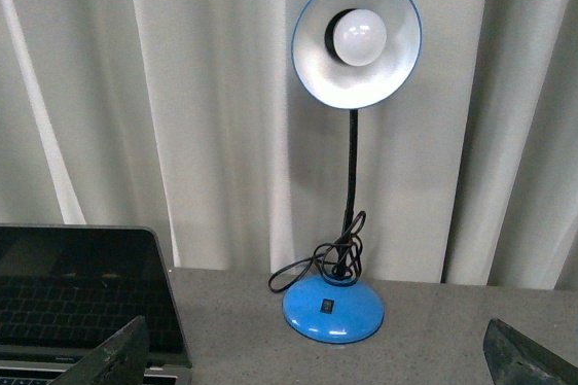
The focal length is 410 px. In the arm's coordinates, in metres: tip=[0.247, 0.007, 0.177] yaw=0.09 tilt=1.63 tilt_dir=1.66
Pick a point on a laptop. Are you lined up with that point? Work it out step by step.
Laptop: at (35, 324)
Spot straight below the gripper: below the picture
Offset right in the picture ≈ -0.278 m
Offset up in the picture ≈ 0.278 m
Picture right, in the arm's axes = (cos(yaw), sin(yaw)) = (cos(0.09), sin(0.09)) = (0.996, 0.090)
Picture up, in the arm's axes = (-sin(yaw), cos(yaw)) = (-0.090, 0.996)
Move = offset right * picture right + offset up * picture up = -0.278 * (0.996, 0.090) + 0.278 * (-0.090, 0.996) = (-0.302, 0.252) m
Target = tip + move = (0.247, 0.007) + (-0.302, 0.252) = (-0.055, 0.259) m
Length of the move = sqrt((-0.302)^2 + 0.252^2) = 0.393 m
Lined up (within 0.02 m)? 0.393 >= 0.02, so no
